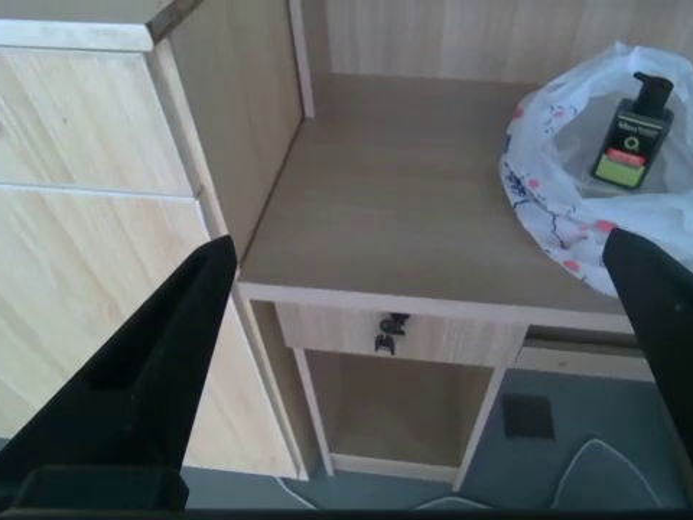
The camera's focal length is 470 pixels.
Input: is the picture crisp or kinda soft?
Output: a bit soft and low-res
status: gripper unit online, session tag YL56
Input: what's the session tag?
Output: YL56
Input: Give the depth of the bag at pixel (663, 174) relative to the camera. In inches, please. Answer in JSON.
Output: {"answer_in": 21.8}
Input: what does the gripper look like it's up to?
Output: not clear, maybe going for the drawer
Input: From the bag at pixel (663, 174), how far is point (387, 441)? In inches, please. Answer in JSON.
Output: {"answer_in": 25.8}
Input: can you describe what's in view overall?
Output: a wooden desk with a small drawer and an open cubby under it sits next to a light wood cabinet. on the right side of the desktop there's a white plastic bag with a floral print and a dark pump bottle with a green and red label. two black gripper fingers reach in from the sides, and the floor below is grey-blue with a white cable on it.
